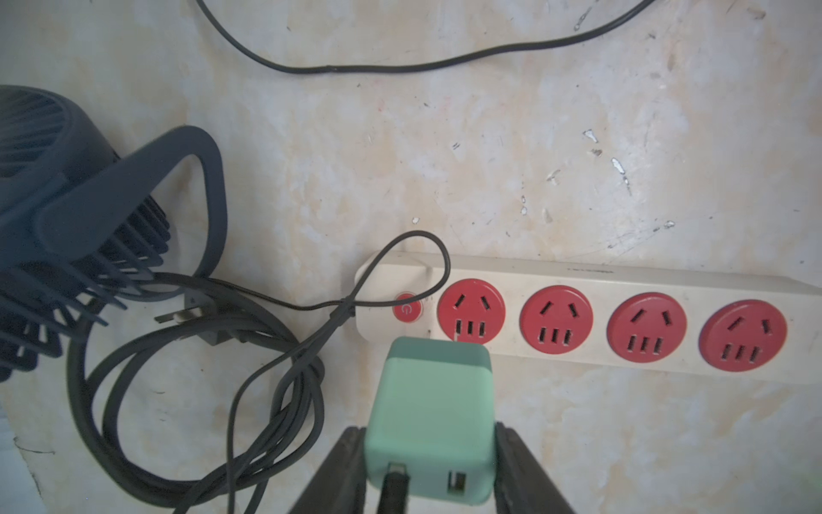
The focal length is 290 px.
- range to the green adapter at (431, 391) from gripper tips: 1.4 cm
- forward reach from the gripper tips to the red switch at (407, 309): 7.1 cm
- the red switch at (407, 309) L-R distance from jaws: left by 0.7 cm
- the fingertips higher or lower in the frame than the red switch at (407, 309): lower
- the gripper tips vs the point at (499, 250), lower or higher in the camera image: lower
